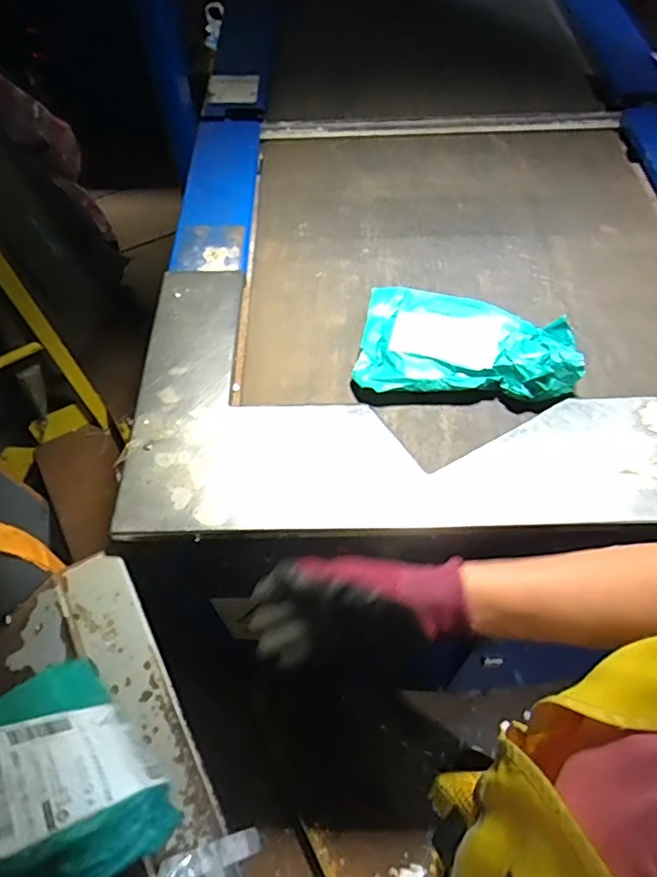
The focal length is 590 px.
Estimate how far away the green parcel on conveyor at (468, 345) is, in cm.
73.5
